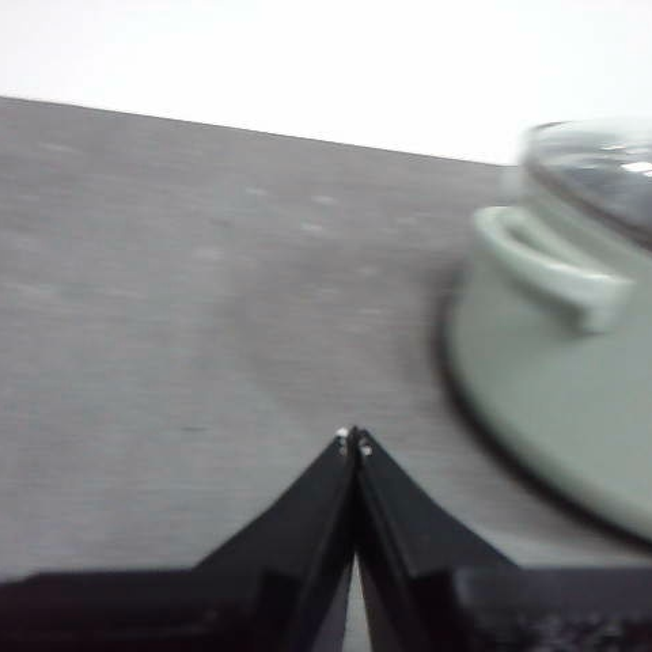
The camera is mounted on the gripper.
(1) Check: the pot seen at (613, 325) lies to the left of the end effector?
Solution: No.
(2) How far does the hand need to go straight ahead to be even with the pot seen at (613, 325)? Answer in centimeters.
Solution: 11.6
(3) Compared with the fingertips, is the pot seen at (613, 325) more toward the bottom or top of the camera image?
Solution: Top.
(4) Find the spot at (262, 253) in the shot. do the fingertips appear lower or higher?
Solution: Lower.
